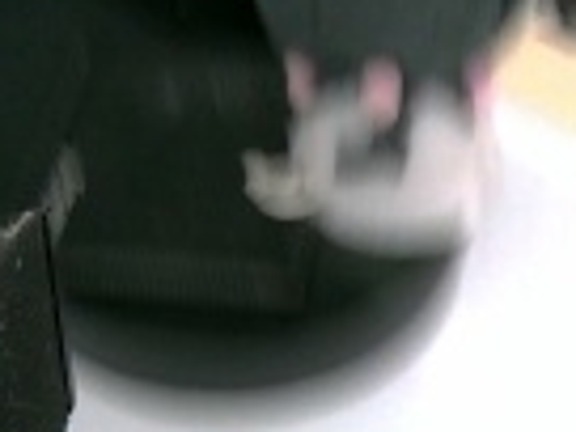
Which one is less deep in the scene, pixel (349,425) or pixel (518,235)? pixel (349,425)
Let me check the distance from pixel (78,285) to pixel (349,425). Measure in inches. 3
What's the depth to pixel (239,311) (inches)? 11
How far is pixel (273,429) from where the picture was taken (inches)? 10
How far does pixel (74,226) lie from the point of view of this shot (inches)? 11
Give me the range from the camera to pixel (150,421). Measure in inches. 10
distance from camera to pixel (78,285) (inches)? 11
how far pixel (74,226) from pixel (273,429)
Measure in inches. 3
